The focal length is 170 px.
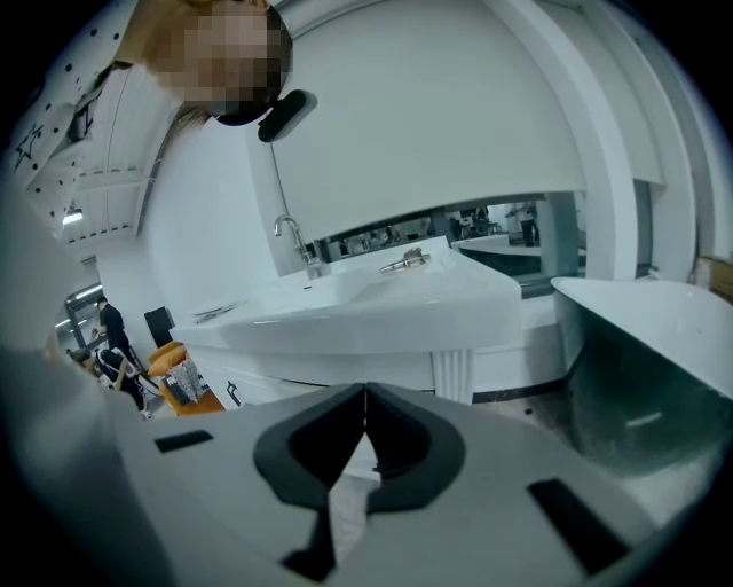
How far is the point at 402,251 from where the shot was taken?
56.5 centimetres

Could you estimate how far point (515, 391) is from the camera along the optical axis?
2.103ft

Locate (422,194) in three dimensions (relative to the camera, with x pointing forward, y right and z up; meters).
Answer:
(0.647, 0.219, 0.422)

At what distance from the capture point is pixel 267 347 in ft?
0.668

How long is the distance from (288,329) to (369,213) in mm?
699

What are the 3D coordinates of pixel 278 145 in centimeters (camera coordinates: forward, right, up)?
(71.6, -50.6, 83.7)

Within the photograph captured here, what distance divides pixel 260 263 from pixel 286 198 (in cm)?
37.8

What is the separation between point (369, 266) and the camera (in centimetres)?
59.6

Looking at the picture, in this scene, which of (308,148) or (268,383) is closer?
(268,383)

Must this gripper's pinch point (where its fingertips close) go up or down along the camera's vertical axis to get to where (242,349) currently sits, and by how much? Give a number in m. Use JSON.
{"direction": "down", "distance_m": 0.033}

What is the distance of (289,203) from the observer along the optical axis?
827mm

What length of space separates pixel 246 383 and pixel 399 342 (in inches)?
18.00

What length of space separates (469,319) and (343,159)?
0.876 metres

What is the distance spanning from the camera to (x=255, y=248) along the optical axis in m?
0.778

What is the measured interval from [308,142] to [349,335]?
1.007 metres

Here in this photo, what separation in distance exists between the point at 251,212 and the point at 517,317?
3.344 ft

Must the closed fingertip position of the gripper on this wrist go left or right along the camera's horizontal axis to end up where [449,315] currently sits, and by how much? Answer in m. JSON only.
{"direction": "right", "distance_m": 0.065}

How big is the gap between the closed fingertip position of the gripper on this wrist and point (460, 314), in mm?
83

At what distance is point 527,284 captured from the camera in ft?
2.522

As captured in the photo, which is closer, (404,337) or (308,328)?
(404,337)

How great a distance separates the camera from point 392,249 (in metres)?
0.590

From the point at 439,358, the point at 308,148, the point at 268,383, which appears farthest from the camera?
the point at 308,148

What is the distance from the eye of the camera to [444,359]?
0.158m

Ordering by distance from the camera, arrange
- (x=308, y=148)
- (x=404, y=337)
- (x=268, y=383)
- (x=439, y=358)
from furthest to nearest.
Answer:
(x=308, y=148)
(x=268, y=383)
(x=439, y=358)
(x=404, y=337)

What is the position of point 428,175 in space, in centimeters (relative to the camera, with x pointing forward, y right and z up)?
(61.2, 24.5, 49.3)

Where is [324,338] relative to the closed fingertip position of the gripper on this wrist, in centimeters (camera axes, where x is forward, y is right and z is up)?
(5.5, -3.7, 1.1)

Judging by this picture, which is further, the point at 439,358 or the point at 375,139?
the point at 375,139
